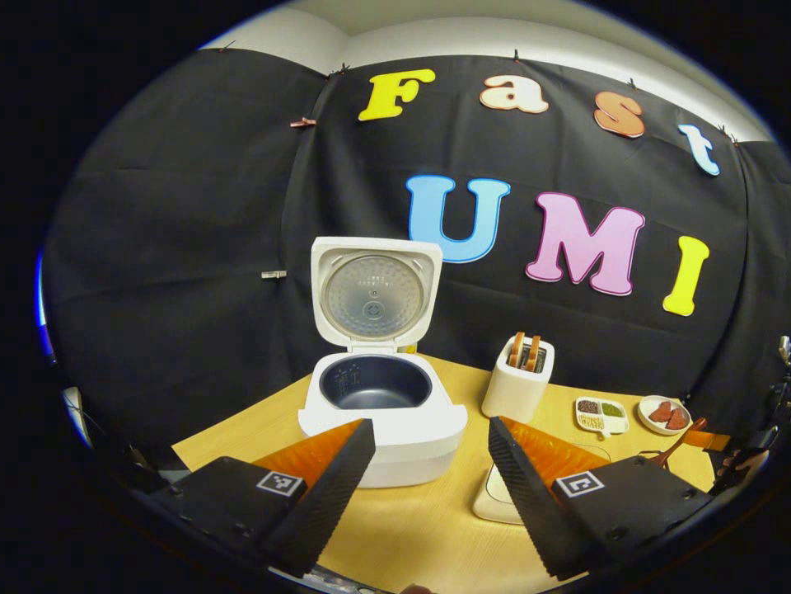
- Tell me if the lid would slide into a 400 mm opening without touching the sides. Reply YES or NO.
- YES
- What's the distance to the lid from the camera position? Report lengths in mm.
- about 480 mm
